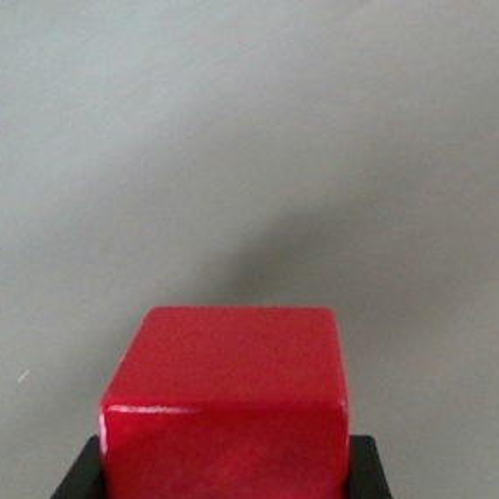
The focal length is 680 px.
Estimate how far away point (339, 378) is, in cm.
14.0
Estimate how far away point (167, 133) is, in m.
0.301
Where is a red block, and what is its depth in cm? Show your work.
Position in the image: (225, 400)
Endpoints: (103, 455), (348, 455)
Size in pixels = 348 − 103 = 245 px
Actual size ≈ 4.9 cm
Distance from the camera = focal length × actual size ÷ size in pixels = 680 × 4.9 ÷ 245 = 13.6 cm
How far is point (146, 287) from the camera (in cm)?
31.4
